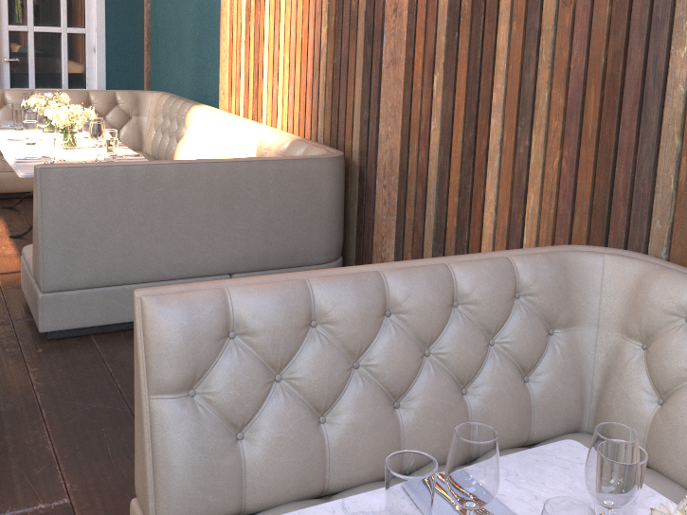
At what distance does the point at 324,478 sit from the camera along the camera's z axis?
238cm

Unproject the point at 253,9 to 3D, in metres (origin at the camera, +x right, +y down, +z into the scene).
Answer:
(-0.66, -1.82, 6.06)

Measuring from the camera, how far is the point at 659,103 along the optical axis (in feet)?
9.11

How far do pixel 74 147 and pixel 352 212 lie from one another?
2.01m

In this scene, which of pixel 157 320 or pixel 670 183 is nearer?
pixel 157 320

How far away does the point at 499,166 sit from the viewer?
362cm

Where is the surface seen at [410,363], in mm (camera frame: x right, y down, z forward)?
(197, 305, 2471)

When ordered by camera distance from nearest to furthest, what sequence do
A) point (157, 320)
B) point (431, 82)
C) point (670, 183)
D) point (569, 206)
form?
point (157, 320), point (670, 183), point (569, 206), point (431, 82)

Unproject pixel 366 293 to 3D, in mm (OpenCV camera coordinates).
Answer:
(66, 103, 2425)

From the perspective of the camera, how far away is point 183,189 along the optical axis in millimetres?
4231

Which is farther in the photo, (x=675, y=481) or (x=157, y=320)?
(x=675, y=481)

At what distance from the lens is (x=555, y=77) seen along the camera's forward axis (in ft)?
10.6

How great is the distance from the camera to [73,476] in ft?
9.81

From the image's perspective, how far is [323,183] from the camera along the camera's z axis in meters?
4.58

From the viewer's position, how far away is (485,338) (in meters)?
2.61

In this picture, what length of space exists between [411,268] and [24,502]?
148cm

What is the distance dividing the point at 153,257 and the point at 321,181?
982 millimetres

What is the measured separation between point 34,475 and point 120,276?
1.38 metres

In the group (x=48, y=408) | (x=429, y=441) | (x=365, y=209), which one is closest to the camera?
(x=429, y=441)

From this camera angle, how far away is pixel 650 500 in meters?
1.68

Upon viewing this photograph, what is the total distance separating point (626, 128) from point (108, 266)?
2535 mm

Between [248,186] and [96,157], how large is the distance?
4.19 feet

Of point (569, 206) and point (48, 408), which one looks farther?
point (48, 408)
